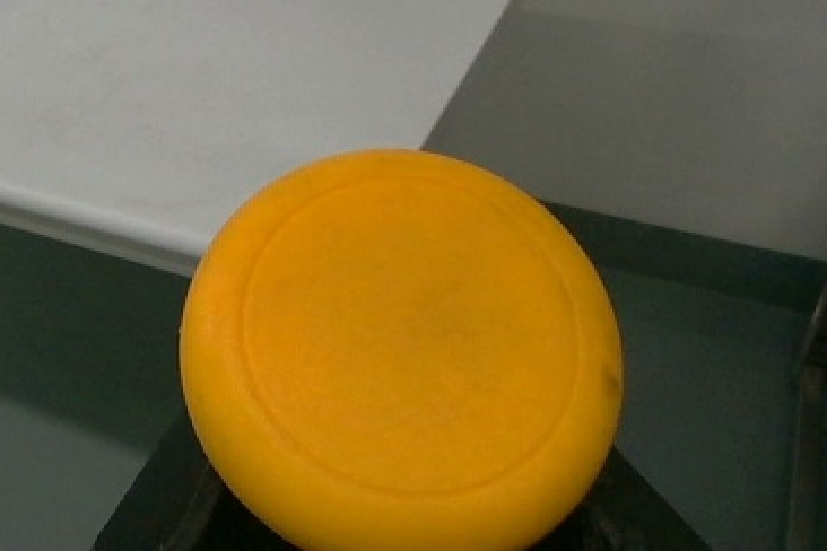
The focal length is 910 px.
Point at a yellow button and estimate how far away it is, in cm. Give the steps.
Position in the image: (403, 346)
Edge pixels: (181, 364), (620, 364)
Span in the image = 620 - 181 = 439 px
Actual span ≈ 3.6 cm
Depth = focal length * actual span / span in the image = 910 * 3.6 / 439 = 7.5 cm
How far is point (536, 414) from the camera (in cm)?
7.1
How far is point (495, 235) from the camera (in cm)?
8.0
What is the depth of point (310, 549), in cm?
6.9
